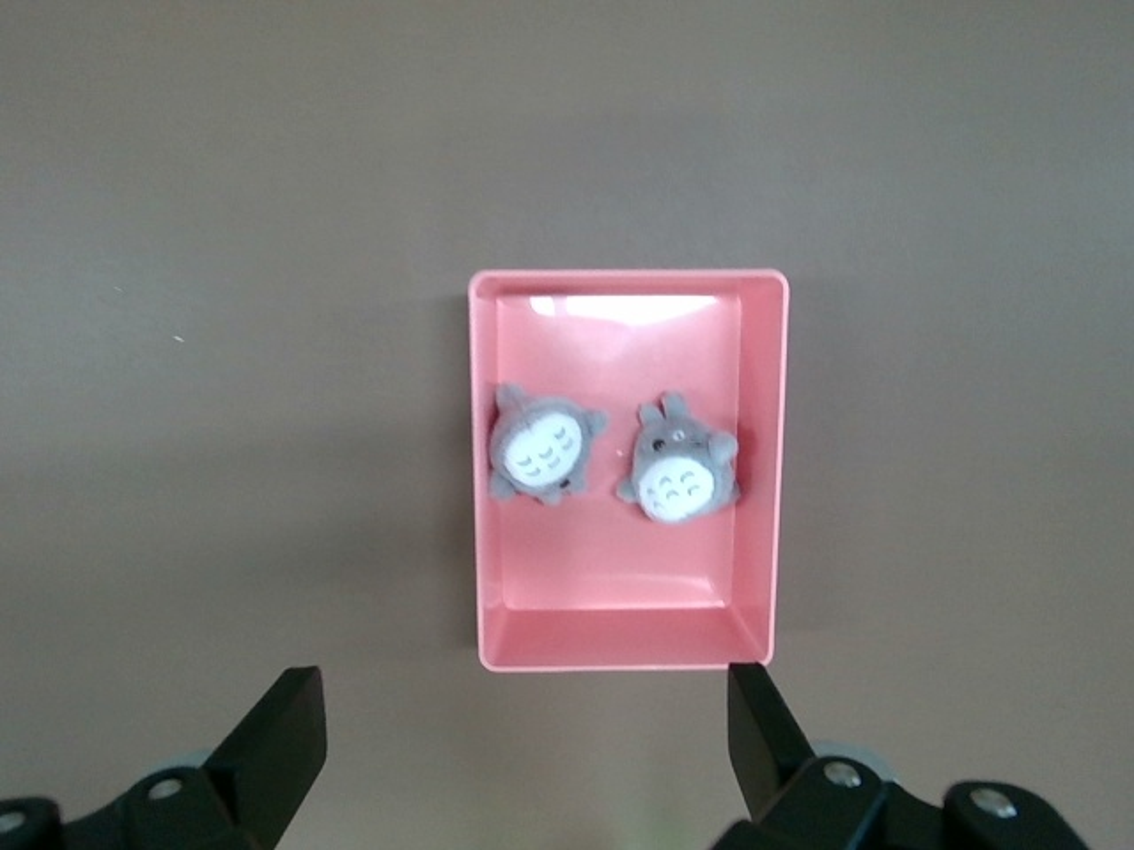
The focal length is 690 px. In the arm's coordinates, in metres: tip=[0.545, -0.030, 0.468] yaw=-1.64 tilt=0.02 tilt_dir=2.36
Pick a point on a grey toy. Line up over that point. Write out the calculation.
Grey toy: pixel (683, 479)
Where the gripper would land: (559, 436)
Error right in the image ≈ 0.101 m
Error up in the image ≈ -0.036 m
Image right, in the arm's axes = (cos(yaw), sin(yaw)) = (cos(-1.64), sin(-1.64)) = (-0.069, -0.998)
Image up, in the arm's axes = (-sin(yaw), cos(yaw)) = (0.998, -0.069)
Move = error right × image right + error up × image up = 0.101 × (-0.069, -0.998) + (-0.036) × (0.998, -0.069) = (-0.043, -0.098) m
Target = tip + move = (0.545, -0.030) + (-0.043, -0.098) = (0.502, -0.128) m
Distance to move = √((-0.043)² + (-0.098)²) = 0.107 m
Already lined up (within 0.02 m)? 0.107 ≥ 0.02, so no
